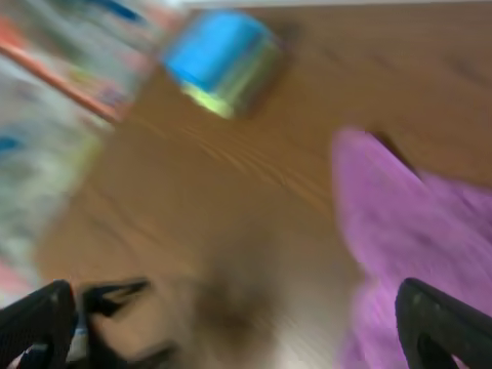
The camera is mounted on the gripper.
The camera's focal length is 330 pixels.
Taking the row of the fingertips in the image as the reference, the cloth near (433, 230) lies above it.
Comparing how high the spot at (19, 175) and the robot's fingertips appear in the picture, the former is higher.
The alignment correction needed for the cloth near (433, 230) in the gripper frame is 22.1 centimetres right and 12.7 centimetres down.
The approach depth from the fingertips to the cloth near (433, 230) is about 23.9 centimetres.
